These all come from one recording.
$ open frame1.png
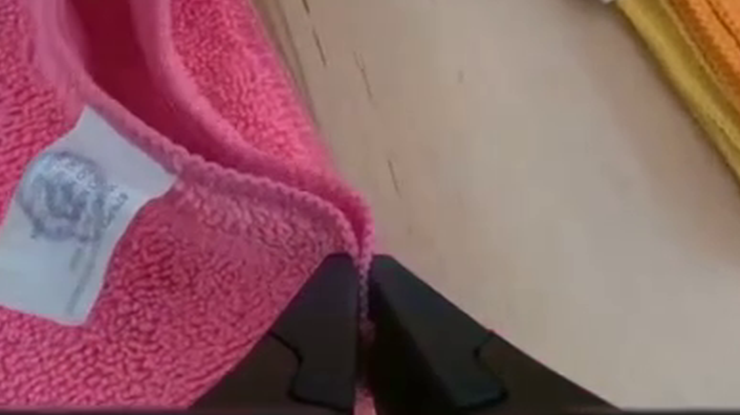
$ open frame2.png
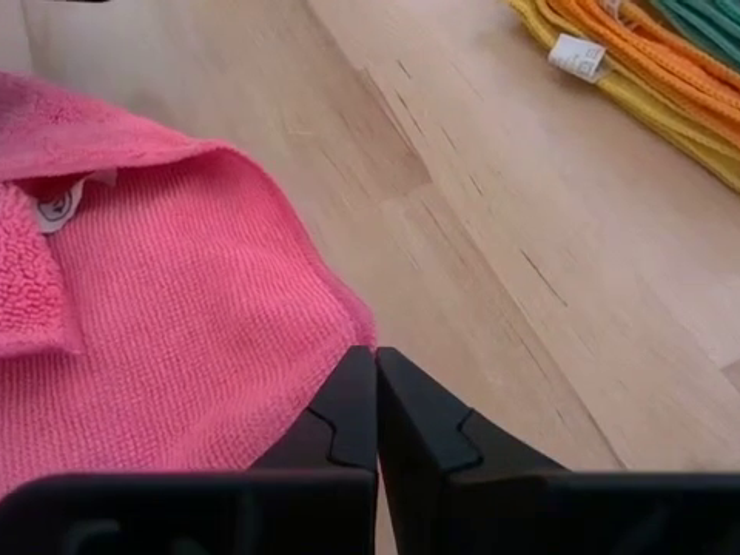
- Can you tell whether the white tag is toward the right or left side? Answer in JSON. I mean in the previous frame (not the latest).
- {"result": "left"}
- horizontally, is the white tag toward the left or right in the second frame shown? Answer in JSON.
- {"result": "right"}
